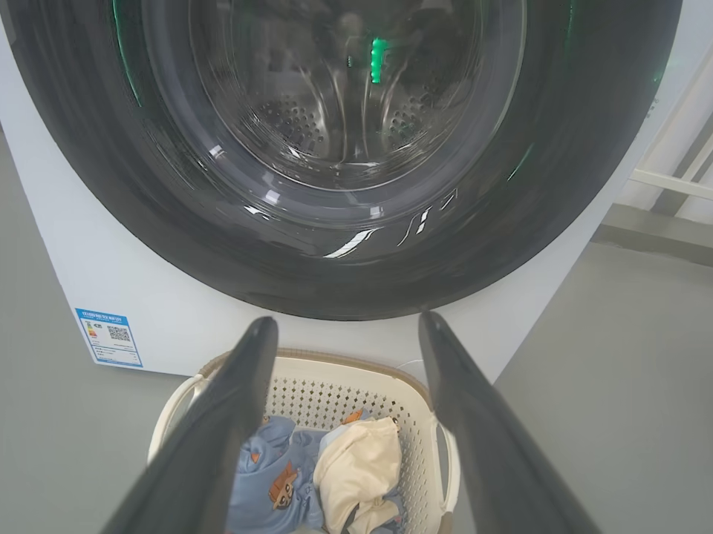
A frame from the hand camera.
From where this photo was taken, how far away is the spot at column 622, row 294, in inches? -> 40.6 in
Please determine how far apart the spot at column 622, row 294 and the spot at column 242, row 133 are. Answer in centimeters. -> 111.6 cm
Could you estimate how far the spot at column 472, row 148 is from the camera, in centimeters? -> 34.7 cm
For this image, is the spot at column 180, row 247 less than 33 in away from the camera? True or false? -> true
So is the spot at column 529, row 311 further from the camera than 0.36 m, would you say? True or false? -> true
